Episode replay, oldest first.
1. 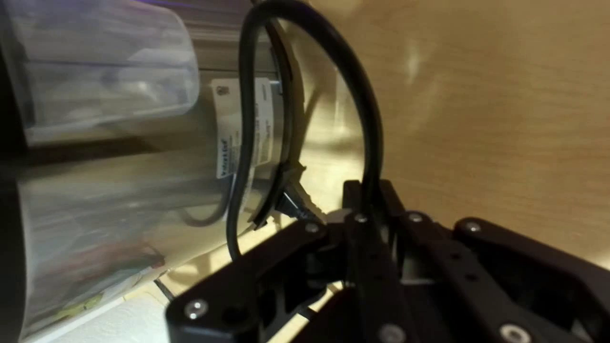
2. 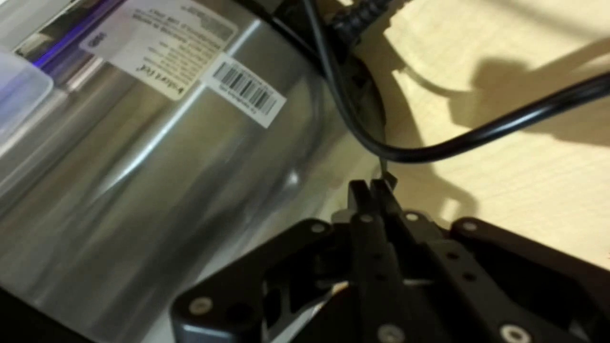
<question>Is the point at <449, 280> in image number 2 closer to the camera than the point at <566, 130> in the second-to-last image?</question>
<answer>Yes</answer>
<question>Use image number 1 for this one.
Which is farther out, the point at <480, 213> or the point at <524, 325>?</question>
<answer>point at <480, 213></answer>
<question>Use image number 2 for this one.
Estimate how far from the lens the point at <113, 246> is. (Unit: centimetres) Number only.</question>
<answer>14.6</answer>
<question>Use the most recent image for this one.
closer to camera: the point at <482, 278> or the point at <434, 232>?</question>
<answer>point at <482, 278></answer>
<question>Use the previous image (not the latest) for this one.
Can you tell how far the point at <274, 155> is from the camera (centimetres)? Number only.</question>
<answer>26.1</answer>
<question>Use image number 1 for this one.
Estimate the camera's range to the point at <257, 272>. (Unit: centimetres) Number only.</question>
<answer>9.8</answer>
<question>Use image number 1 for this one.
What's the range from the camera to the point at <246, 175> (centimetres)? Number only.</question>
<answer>22.8</answer>
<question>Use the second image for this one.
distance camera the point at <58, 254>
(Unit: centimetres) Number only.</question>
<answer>13.8</answer>
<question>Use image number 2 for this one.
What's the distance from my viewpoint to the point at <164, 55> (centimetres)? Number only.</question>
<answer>16.8</answer>
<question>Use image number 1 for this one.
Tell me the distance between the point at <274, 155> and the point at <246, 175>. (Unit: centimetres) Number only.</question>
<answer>3.9</answer>
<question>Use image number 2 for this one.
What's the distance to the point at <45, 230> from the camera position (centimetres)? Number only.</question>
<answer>13.8</answer>
